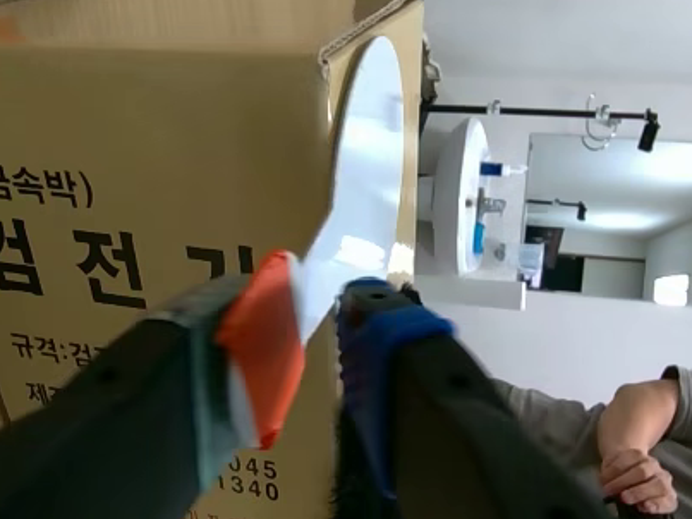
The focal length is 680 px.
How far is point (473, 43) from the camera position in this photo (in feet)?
7.12

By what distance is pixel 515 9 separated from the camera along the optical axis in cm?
191.9

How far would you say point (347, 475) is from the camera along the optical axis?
16.2 cm

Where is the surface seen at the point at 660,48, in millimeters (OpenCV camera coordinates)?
(966, -648, 2043)

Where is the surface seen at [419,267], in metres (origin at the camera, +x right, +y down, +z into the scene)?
(0.254, 0.027, 2.315)

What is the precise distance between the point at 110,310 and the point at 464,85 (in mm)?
2472

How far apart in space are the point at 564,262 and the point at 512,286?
0.50 meters

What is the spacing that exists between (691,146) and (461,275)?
929 mm

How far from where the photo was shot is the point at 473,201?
7.558 ft

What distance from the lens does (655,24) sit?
6.243ft

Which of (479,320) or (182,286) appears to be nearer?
(182,286)

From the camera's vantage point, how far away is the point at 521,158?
96.67 inches

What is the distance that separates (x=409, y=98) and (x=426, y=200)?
82.34 inches

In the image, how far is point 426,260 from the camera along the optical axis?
2.31m

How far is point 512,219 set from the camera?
2.45 metres

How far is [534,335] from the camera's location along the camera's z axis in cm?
240.7

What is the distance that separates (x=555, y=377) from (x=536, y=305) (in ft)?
0.88

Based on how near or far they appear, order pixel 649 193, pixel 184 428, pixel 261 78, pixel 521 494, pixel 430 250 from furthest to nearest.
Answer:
pixel 649 193, pixel 430 250, pixel 261 78, pixel 184 428, pixel 521 494

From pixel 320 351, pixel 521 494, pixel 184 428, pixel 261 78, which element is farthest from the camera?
pixel 320 351

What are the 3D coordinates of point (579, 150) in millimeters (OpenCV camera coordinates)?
(894, -418, 2557)

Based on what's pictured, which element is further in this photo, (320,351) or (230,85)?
(320,351)

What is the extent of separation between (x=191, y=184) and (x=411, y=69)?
0.09 meters
